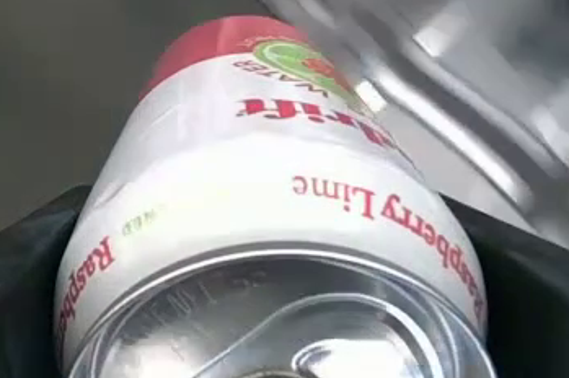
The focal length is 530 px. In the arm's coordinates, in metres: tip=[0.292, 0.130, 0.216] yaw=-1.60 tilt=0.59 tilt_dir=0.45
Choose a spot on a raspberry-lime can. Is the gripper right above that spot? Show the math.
Raspberry-lime can: pixel (277, 224)
Going straight down, the gripper lands at: (257, 204)
Gap right in the picture ≈ 0.011 m
Gap up in the picture ≈ -0.003 m
Picture right, in the arm's axes = (cos(yaw), sin(yaw)) = (cos(-1.60), sin(-1.60)) = (-0.029, -1.000)
Picture up, in the arm's axes = (-sin(yaw), cos(yaw)) = (1.000, -0.029)
Move = gap right × picture right + gap up × picture up = 0.011 × (-0.029, -1.000) + (-0.003) × (1.000, -0.029) = (-0.003, -0.011) m
Target = tip + move = (0.292, 0.130) + (-0.003, -0.011) = (0.289, 0.119) m
Length of the move = √((-0.003)² + (-0.011)²) = 0.011 m
Lined up (within 0.02 m)? 0.011 < 0.02, so yes
